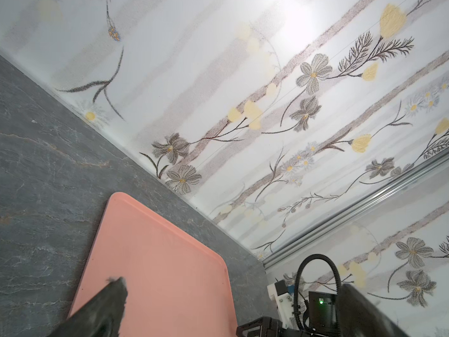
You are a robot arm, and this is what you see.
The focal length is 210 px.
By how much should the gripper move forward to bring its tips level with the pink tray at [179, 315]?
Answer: about 180 millimeters
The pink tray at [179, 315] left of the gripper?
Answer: yes
